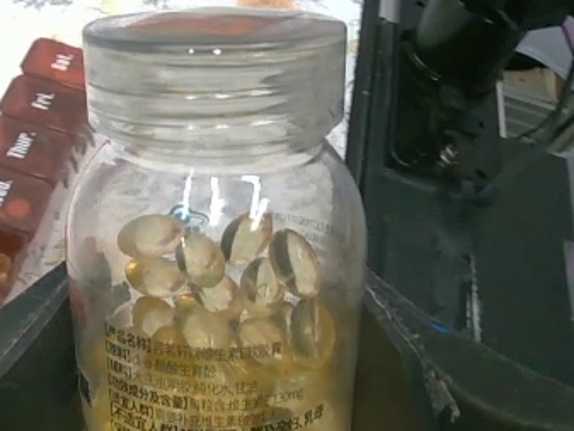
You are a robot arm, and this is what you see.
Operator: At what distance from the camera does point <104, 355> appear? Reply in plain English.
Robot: Seen from the camera, point <104, 355> lies at a depth of 4.0 in.
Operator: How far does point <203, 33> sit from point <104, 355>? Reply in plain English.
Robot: Going straight from point <104, 355> to point <203, 33> covers 2.0 in.
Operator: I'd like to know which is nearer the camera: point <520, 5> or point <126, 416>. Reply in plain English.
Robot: Comparing how far point <520, 5> and point <126, 416> are from the camera, the nearer is point <126, 416>.
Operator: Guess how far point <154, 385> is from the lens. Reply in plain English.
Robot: Measured from the camera, point <154, 385> is 3.9 in away.
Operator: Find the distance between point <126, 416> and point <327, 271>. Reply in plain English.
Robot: A straight line from point <126, 416> to point <327, 271> would be 1.5 in long.
